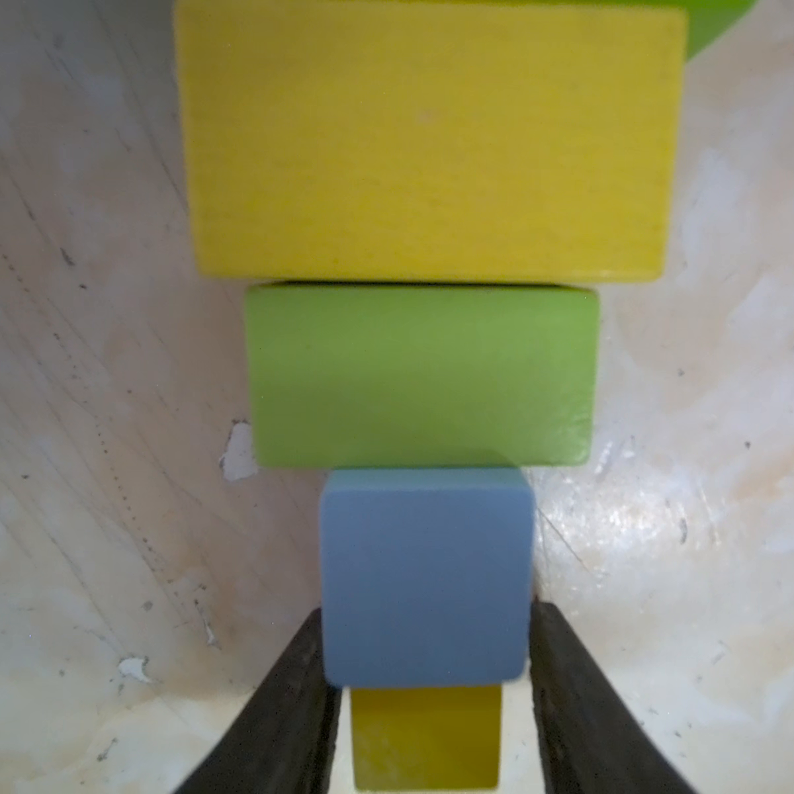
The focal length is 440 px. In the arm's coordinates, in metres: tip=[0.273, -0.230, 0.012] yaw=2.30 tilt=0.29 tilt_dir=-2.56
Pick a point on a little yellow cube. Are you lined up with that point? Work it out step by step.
Little yellow cube: pixel (428, 735)
Spot straight below the gripper: (427, 631)
Offset right in the picture ~ -0.001 m
Offset up in the picture ~ -0.002 m
Picture right, in the arm's axes = (cos(yaw), sin(yaw)) = (cos(2.30), sin(2.30)) = (-0.666, 0.746)
Picture up, in the arm's axes = (-sin(yaw), cos(yaw)) = (-0.746, -0.666)
Move = offset right * picture right + offset up * picture up = -0.001 * (-0.666, 0.746) + (-0.002) * (-0.746, -0.666) = (0.002, 0.001) m
New position = tip + move = (0.273, -0.230) + (0.002, 0.001) = (0.275, -0.229) m
Distance to move = sqrt(0.002**2 + 0.001**2) = 0.002 m
Lined up (within 0.02 m)? 0.002 < 0.02, so yes
